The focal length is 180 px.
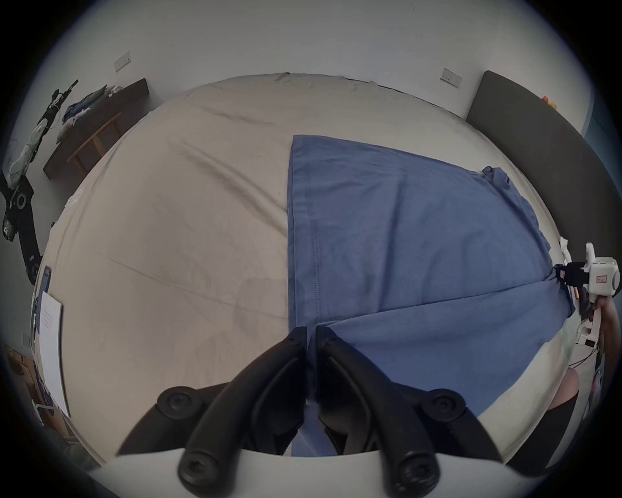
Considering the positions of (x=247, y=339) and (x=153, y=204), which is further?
(x=153, y=204)

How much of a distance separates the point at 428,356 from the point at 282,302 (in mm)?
140

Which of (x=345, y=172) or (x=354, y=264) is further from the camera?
(x=345, y=172)

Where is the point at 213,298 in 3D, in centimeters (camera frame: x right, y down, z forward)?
(-8.4, 4.1, 14.0)

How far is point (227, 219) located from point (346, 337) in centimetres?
16.2

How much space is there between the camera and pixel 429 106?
66.8 centimetres

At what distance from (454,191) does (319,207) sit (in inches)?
9.78

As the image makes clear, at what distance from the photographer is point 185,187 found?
0.206 metres

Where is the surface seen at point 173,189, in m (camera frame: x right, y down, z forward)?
(-0.195, -0.085, 0.204)

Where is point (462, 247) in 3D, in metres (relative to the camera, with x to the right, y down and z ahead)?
(0.193, -0.004, 0.185)

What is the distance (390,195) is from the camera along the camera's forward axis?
0.215m

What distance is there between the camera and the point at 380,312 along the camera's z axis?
0.465ft

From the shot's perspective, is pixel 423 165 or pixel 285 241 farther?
pixel 423 165

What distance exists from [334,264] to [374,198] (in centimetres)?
10.7

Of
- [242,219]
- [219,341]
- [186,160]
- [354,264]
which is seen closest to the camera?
[219,341]

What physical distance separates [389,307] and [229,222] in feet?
0.574

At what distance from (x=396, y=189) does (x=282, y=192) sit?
0.151m

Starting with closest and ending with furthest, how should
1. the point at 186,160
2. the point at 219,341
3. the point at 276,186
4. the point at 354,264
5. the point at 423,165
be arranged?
1. the point at 219,341
2. the point at 354,264
3. the point at 276,186
4. the point at 186,160
5. the point at 423,165

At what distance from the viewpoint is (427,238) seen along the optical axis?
7.31 inches

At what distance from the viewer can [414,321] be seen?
13.7 centimetres

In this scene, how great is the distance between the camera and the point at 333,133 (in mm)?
294

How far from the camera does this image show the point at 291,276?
154mm

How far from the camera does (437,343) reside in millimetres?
131
